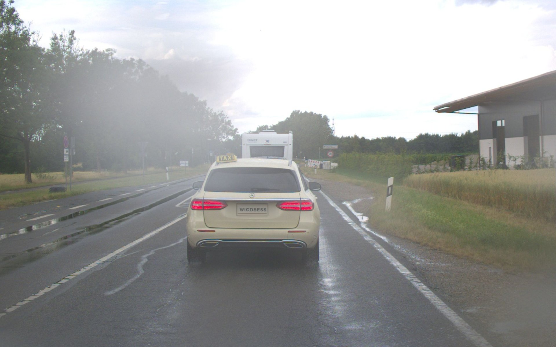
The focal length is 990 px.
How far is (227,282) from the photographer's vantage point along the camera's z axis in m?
12.6

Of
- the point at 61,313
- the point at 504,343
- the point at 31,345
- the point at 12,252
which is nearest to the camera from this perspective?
the point at 31,345

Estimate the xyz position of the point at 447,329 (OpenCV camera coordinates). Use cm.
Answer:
(150, 139, 872)

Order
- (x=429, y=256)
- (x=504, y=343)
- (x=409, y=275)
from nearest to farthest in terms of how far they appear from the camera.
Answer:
(x=504, y=343), (x=409, y=275), (x=429, y=256)

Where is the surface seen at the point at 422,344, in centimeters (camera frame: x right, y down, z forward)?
(118, 140, 799)

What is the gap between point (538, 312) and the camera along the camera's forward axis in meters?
10.0

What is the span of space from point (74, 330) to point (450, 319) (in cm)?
341

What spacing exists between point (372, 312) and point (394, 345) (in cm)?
157

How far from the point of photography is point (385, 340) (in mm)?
8250

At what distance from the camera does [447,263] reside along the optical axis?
14.5 m

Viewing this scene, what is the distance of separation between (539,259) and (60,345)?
825 centimetres

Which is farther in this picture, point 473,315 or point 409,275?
point 409,275

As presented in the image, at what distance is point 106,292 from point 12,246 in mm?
7140

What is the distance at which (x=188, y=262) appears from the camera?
496 inches

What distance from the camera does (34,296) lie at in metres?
10.9

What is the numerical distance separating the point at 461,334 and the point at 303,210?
453cm

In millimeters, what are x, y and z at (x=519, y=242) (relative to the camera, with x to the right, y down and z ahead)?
(3892, 1155, 15887)

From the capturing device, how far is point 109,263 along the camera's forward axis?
1387 centimetres

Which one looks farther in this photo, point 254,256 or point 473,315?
point 254,256

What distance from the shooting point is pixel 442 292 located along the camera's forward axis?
11.3 meters

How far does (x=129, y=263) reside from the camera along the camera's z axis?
14025 millimetres

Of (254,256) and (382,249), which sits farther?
(382,249)

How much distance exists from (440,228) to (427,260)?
158 inches
